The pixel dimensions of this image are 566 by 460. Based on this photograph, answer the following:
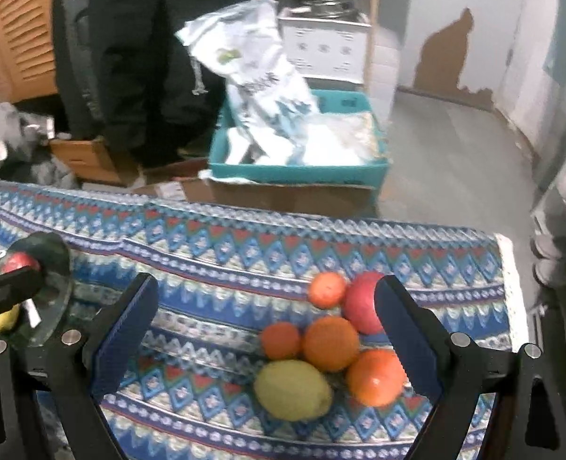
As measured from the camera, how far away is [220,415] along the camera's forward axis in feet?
0.904

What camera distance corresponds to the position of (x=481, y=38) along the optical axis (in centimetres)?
102.7

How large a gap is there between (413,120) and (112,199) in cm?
131.1

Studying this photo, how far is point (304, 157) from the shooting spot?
0.554 m

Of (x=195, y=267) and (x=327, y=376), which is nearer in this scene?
(x=327, y=376)

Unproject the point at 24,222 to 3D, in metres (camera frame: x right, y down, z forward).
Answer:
(-0.531, 0.002, 0.423)

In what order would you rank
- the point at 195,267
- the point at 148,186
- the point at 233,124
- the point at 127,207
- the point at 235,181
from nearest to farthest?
the point at 195,267 → the point at 127,207 → the point at 235,181 → the point at 233,124 → the point at 148,186

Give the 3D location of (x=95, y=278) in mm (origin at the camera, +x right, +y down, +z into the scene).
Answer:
(-271, 77, 359)

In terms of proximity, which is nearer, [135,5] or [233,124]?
[135,5]

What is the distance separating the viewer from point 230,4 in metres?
0.495

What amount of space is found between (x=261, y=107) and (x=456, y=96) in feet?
4.747

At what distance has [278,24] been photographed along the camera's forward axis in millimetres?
561

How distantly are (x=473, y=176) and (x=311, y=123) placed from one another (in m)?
0.886

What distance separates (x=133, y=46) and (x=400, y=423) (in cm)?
75.6

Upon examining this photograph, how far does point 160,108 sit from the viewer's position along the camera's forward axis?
64.4cm

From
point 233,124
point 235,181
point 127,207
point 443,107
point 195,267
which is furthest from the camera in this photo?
point 443,107

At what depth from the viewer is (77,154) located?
83.8 centimetres

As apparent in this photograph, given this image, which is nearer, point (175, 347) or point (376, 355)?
point (376, 355)

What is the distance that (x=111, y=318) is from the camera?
0.079 metres

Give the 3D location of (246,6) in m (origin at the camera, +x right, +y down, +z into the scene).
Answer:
(-0.067, -0.443, 0.450)

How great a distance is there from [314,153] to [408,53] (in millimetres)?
1198

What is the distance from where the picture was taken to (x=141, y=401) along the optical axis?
0.269 metres

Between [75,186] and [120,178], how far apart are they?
0.774ft
